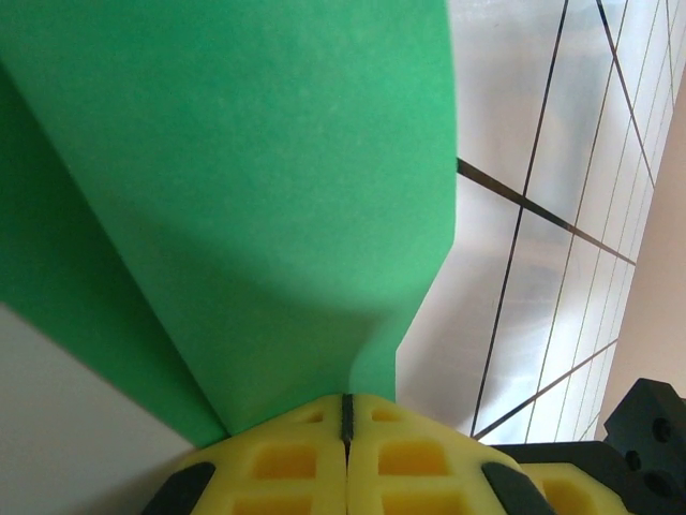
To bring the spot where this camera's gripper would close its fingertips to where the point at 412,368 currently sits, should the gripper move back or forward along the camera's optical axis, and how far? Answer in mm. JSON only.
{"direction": "forward", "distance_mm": 28}

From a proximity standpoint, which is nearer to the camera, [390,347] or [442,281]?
[390,347]

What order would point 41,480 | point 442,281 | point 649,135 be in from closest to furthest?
point 41,480, point 442,281, point 649,135

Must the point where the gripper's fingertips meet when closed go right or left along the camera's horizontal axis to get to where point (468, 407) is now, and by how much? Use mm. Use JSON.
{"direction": "right", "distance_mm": 49}

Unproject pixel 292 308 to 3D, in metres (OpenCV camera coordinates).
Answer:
(-0.008, 0.008, 0.074)

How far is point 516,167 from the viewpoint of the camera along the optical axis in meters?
0.153

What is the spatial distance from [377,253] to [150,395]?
4.8 cm

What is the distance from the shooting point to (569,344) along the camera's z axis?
302 mm

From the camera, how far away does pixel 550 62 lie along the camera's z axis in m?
0.160

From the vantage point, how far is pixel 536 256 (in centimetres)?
19.4

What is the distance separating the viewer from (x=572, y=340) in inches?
12.08

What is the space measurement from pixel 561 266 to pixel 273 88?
0.223 m

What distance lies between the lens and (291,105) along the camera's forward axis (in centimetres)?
6.3

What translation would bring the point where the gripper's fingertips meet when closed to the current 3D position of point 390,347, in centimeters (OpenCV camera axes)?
(1.1, -1.3, 0.9)

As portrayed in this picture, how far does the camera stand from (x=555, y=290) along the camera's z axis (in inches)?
9.30

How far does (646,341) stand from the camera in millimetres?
590

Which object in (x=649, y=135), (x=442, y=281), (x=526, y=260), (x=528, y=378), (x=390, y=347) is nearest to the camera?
(x=390, y=347)

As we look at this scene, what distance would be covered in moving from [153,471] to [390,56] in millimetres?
79

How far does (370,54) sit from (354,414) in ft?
0.211

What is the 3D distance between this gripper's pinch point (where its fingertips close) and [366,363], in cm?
1.2

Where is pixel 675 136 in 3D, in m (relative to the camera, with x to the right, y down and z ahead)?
(0.455, -0.167, 0.570)

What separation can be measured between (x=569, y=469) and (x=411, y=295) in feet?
0.194

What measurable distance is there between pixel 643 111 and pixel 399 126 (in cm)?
38.1

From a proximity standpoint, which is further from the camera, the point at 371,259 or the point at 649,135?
the point at 649,135

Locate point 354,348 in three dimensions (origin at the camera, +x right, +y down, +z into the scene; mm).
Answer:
(3, 18, 89)

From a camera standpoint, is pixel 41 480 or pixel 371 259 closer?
pixel 41 480

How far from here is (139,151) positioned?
51 mm
